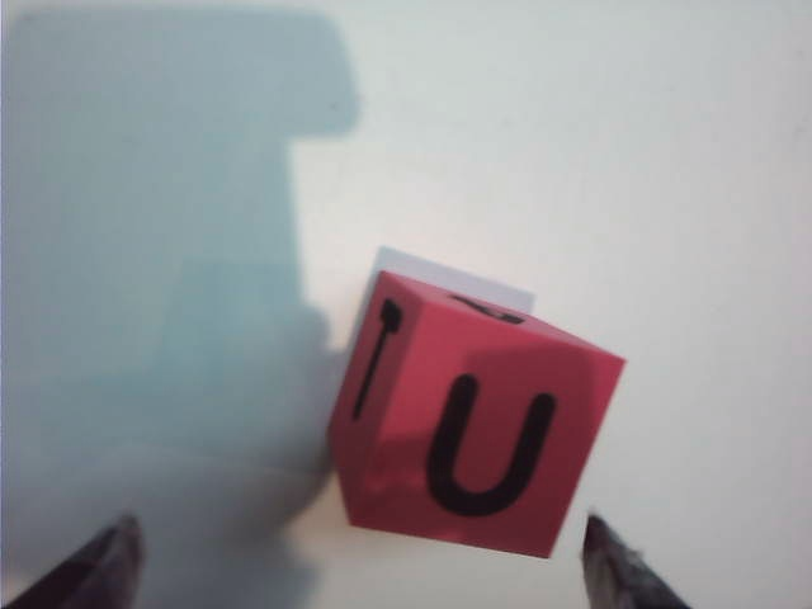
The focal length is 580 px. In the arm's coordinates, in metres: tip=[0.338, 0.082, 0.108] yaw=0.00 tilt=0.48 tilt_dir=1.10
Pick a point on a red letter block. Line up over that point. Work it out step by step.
Red letter block: at (470, 411)
Where the gripper would land: (334, 429)
Offset right in the picture ≈ 0.028 m
Offset up in the picture ≈ 0.010 m
Picture right, in the arm's axes = (cos(yaw), sin(yaw)) = (cos(0.00), sin(0.00)) = (1.000, 0.000)
Picture up, in the arm's axes = (-sin(yaw), cos(yaw)) = (0.000, 1.000)
Move = offset right · picture right + offset up · picture up = 0.028 · (1.000, 0.000) + 0.010 · (0.000, 1.000) = (0.028, 0.010) m
New position = tip + move = (0.338, 0.082) + (0.028, 0.010) = (0.366, 0.092) m
Distance to move = √(0.028² + 0.010²) = 0.030 m
Lined up to begin with (within 0.02 m)? 0.030 ≥ 0.02, so no
